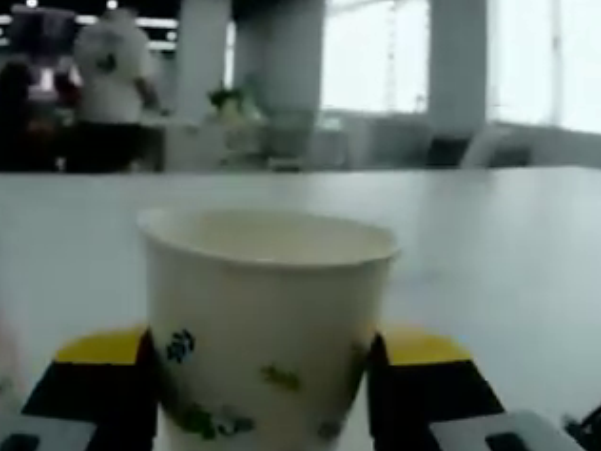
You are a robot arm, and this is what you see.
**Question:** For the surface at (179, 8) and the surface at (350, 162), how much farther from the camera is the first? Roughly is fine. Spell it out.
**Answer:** two hundred twenty centimetres

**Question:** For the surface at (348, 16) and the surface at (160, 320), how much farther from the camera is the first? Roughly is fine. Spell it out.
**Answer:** three hundred eighty centimetres

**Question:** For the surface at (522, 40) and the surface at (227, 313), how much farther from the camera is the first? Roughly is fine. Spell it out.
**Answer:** two hundred fifteen centimetres

